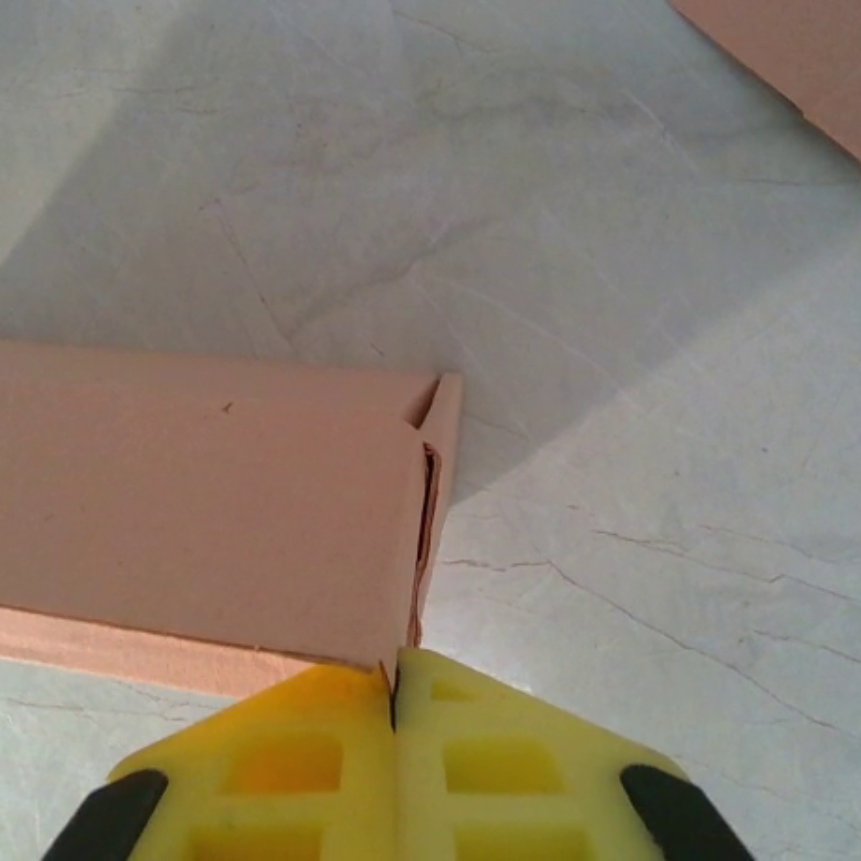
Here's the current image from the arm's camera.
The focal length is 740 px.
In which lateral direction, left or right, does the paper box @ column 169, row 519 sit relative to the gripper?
Left.
